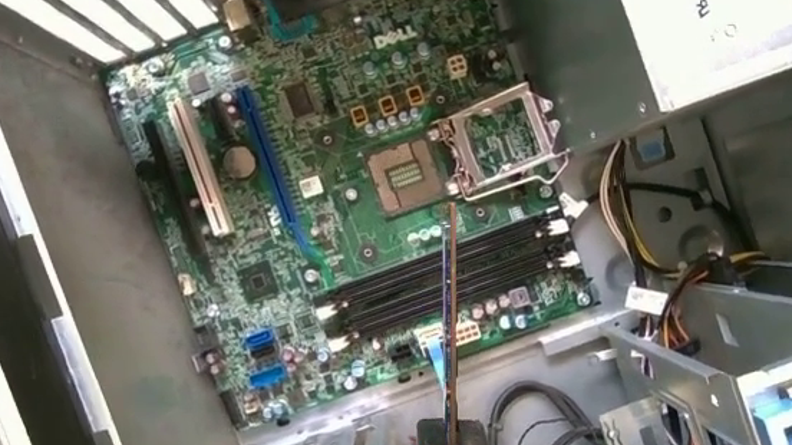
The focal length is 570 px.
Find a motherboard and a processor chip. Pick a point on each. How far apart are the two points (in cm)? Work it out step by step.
Motherboard: at (300, 150), depth: about 35.5 cm
Processor chip: at (405, 174), depth: about 35.4 cm
Offset in the image plane: about 6.7 cm
Depth offset = 35.5 - 35.4 = 0.1 cm
Distance = sqrt(offset in the image plane^2 + depth offset^2) = sqrt(6.7^2 + 0.1^2) = 6.7 cm
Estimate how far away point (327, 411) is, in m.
0.370
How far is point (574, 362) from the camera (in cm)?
37.6
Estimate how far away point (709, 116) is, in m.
0.359
